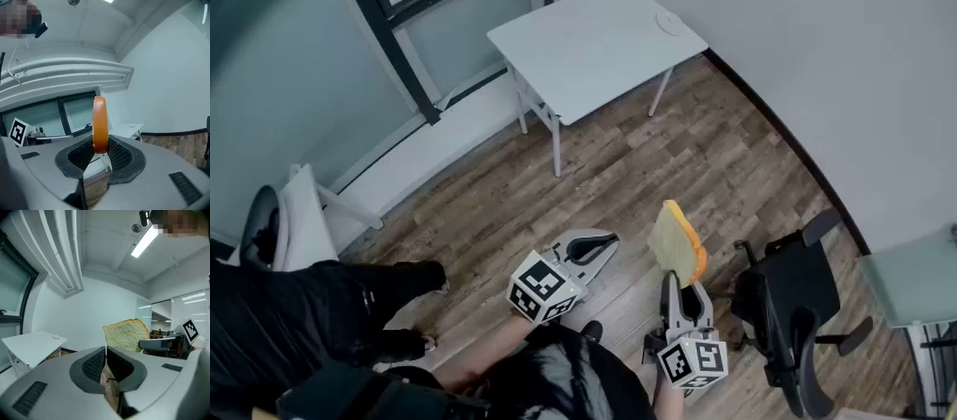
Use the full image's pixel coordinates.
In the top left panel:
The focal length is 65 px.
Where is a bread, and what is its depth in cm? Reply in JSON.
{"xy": [99, 122], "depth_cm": 7.8}
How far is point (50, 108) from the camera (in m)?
1.22
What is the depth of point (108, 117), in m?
1.42
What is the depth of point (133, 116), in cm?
175.3
